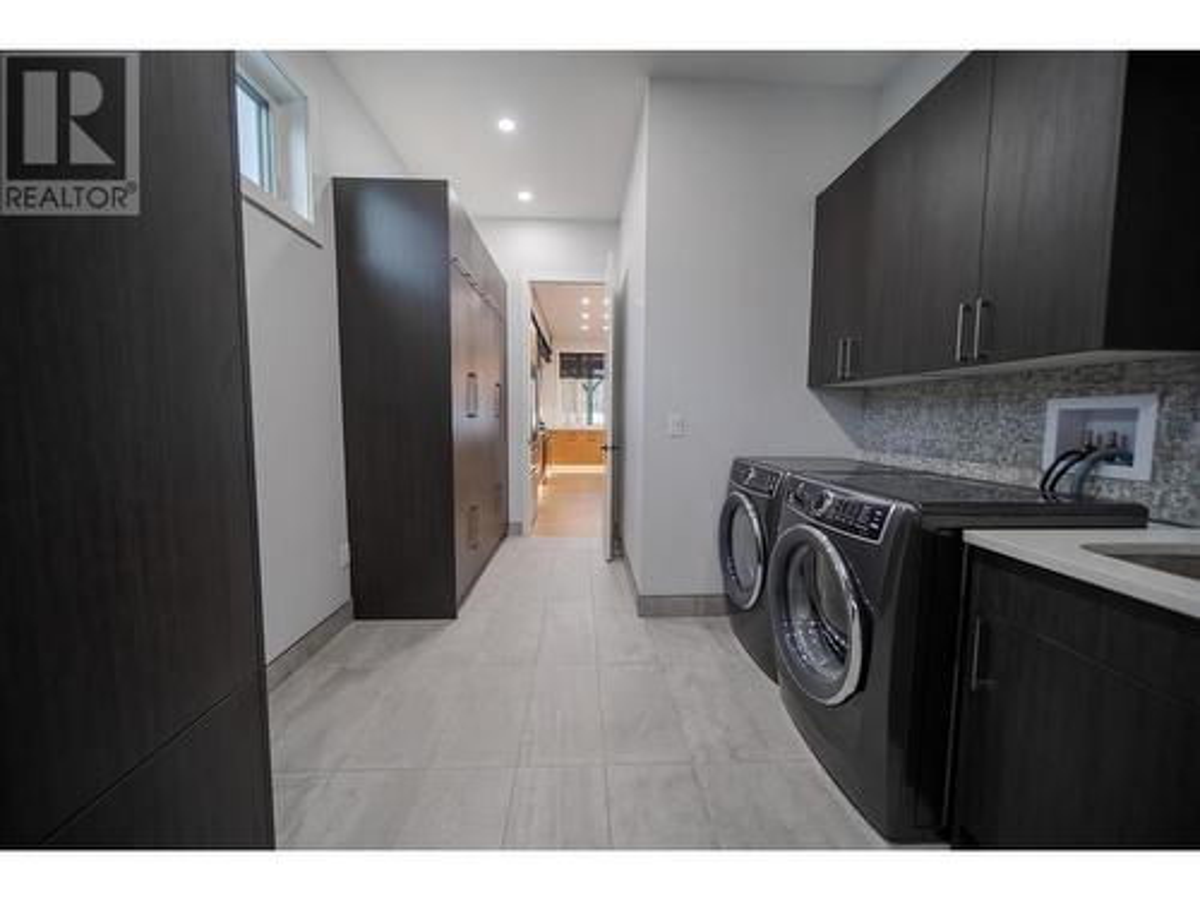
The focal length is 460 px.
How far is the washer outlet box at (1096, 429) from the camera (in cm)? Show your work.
Opposite edges: (1043, 438), (1156, 438)
Real size ≈ 32.5 cm
Size in pixels = 1156 − 1043 = 113 px
Depth = focal length × real size / size in pixels = 460 × 32.5 / 113 = 132.3 cm
